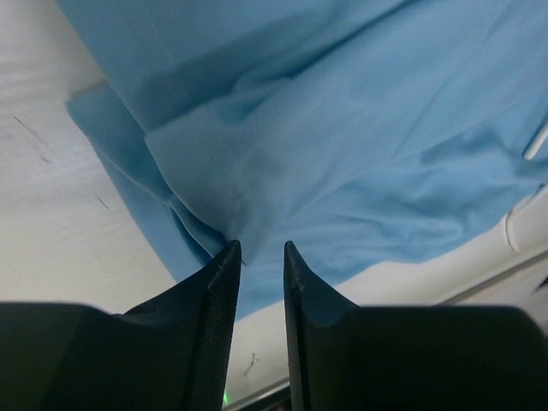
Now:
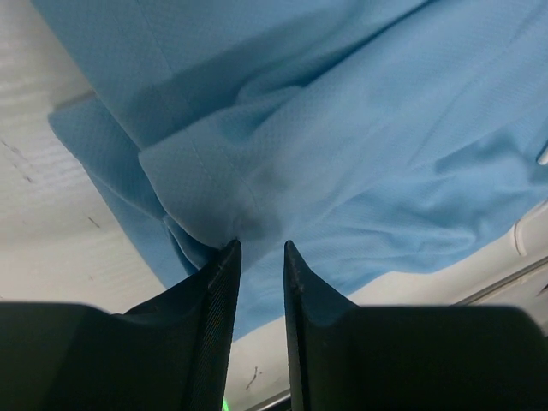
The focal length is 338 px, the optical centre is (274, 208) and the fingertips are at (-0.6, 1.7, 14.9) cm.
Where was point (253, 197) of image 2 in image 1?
[248, 181]
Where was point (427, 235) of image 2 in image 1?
[416, 225]
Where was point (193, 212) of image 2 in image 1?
[195, 191]
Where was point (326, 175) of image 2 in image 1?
[316, 163]
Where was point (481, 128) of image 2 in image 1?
[464, 121]
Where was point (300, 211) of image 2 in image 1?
[292, 197]
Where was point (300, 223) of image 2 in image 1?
[292, 210]
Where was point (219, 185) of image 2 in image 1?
[218, 167]
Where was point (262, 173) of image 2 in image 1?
[255, 158]
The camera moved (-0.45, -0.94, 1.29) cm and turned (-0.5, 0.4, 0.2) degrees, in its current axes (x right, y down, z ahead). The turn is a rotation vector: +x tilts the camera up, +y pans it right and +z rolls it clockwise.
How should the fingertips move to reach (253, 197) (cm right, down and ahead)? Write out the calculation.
In image 1: (248, 181)
Lens distortion: small
With the camera's turn undone = (248, 181) rotated by (0.5, -0.4, -0.2) degrees = (246, 178)
Disparity in y = 178 - 197 = -19 px
Pixels from centre = 178 - 208 = -30 px
Depth = (focal length × move down - pixels from centre × move ahead) / disparity = (338 × (-0.94) - (-30) × 1.29) / (-19) = (-317.72 - (-38.7)) / (-19) = -279.02 / (-19) = 14.7 cm
Right of the camera = (x - centre x) × depth / focal length = (253 - 274) × 14.7 / 338 = -0.9 cm
Down from the camera = (y - centre y) × depth / focal length = (197 - 208) × 14.7 / 338 = -0.5 cm
Offset = (right, down, depth) - fingertips = (-0.9, -0.5, 14.7) - (-0.6, 1.7, 14.9) = (-0.3, -2.2, -0.2) cm
Between the fingers? maybe
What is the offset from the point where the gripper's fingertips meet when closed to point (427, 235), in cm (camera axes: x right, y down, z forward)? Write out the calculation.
In image 1: (416, 225)
Lens distortion: small
With the camera's turn undone = (416, 225) rotated by (0.5, -0.4, -0.2) degrees = (413, 222)
Disparity in x = 413 - 427 = -14 px
Pixels from centre = 413 - 274 = 139 px
Depth = (focal length × move right - pixels from centre × move ahead) / disparity = (338 × (-0.45) - 139 × 1.29) / (-14) = (-152.1 - 179.31) / (-14) = -331.41 / (-14) = 23.7 cm
Right of the camera = (x - centre x) × depth / focal length = (427 - 274) × 23.7 / 338 = 10.7 cm
Down from the camera = (y - centre y) × depth / focal length = (235 - 208) × 23.7 / 338 = 1.9 cm
Offset = (right, down, depth) - fingertips = (10.7, 1.9, 23.7) - (-0.6, 1.7, 14.9) = (11.3, 0.2, 8.8) cm
Between the fingers? no
